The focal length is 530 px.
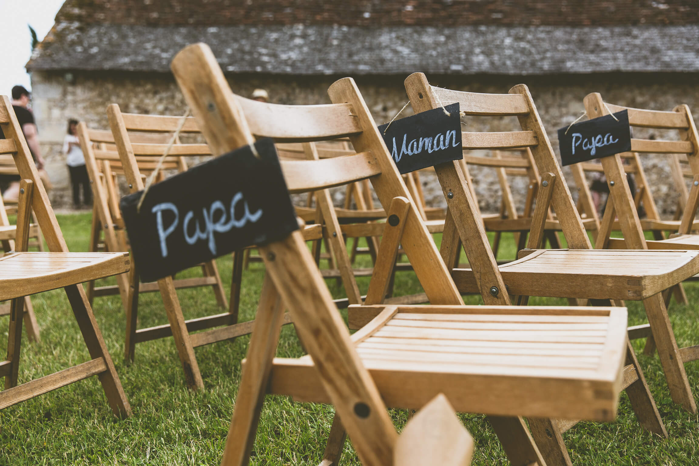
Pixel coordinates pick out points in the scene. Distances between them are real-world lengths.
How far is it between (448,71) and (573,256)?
367 inches

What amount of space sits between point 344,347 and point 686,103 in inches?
481

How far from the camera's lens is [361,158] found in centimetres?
129

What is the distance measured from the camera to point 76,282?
61.7 inches

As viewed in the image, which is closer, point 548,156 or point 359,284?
point 548,156

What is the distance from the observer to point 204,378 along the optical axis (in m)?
2.22

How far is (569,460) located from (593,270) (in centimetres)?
50

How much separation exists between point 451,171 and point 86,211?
11511 mm

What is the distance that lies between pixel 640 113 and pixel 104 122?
11.0 m

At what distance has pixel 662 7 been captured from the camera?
39.5ft

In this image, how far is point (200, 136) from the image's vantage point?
10828mm

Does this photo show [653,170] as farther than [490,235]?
Yes

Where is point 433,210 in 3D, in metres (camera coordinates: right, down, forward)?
(0.63, -0.17, 4.00)

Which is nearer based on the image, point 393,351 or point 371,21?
point 393,351

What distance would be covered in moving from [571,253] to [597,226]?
167cm

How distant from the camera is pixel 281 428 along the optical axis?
1.71 m

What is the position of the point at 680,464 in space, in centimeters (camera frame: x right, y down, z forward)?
(93, 65, 150)

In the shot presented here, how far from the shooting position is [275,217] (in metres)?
0.85

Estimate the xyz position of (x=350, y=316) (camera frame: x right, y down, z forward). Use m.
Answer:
(0.00, 0.20, 1.28)

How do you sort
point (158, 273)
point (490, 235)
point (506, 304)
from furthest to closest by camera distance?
1. point (490, 235)
2. point (506, 304)
3. point (158, 273)

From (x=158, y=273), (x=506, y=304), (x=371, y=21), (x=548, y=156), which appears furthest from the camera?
(x=371, y=21)

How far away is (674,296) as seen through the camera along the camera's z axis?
3547mm

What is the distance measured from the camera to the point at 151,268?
95cm
